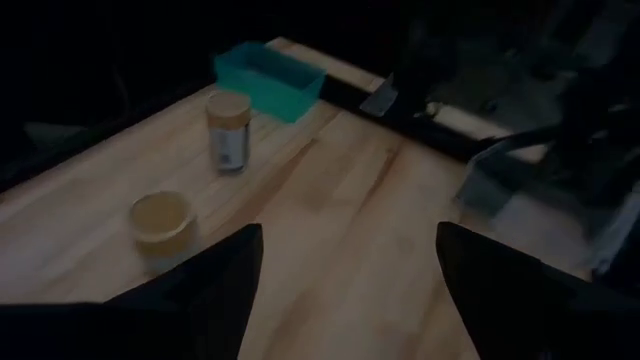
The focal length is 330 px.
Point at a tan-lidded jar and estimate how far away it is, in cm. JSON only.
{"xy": [227, 103], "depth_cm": 43.1}
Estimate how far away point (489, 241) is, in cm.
9.0
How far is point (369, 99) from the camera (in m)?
0.67
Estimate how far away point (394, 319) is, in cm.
37.6
